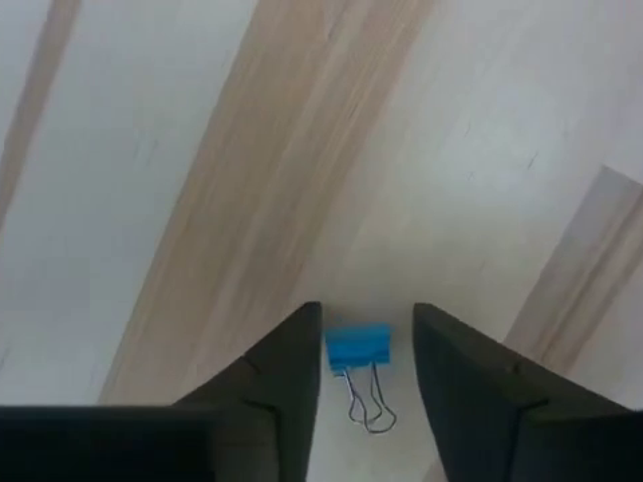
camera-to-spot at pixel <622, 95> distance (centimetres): 9.9
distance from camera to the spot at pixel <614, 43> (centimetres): 9.7
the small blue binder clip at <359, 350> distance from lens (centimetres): 10.5
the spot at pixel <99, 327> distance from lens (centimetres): 11.1
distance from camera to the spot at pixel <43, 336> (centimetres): 11.1
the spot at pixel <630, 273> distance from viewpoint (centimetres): 10.5
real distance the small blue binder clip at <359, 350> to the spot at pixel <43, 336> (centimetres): 8.1
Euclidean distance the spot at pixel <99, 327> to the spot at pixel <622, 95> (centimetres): 13.8
